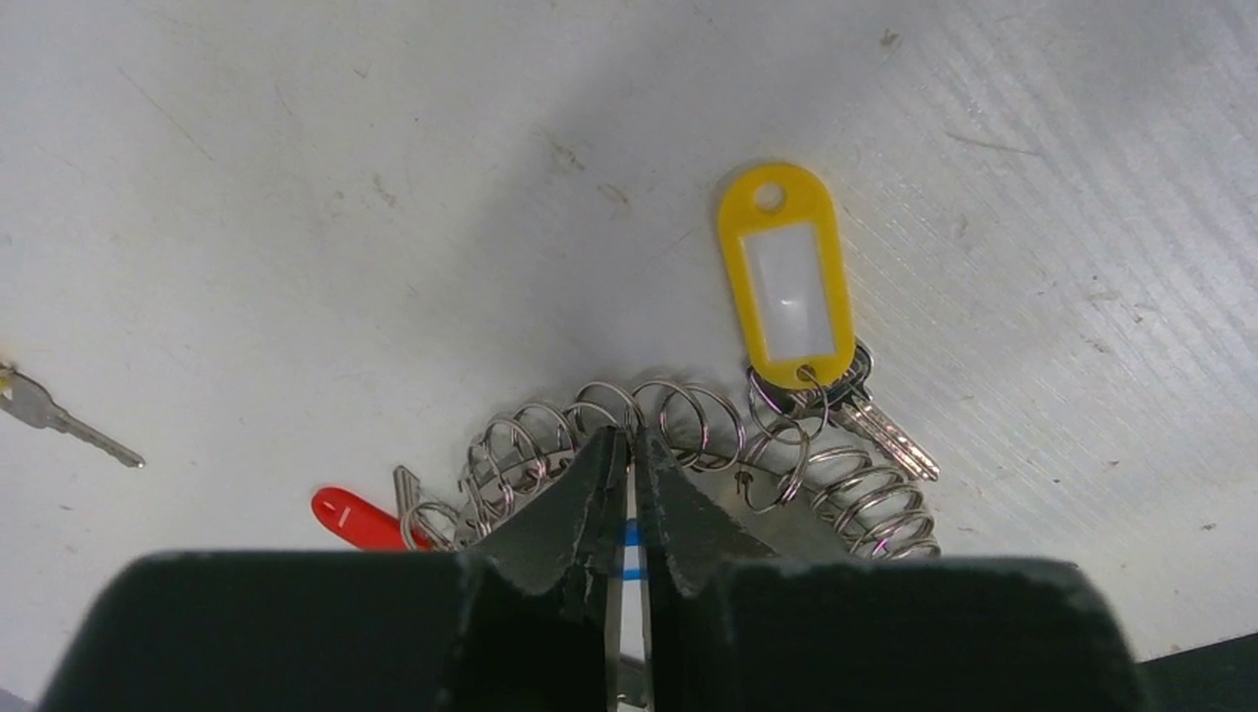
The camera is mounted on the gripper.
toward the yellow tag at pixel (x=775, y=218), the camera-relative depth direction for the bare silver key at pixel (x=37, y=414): closer
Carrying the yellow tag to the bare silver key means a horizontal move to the left in the frame.
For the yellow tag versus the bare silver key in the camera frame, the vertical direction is up.
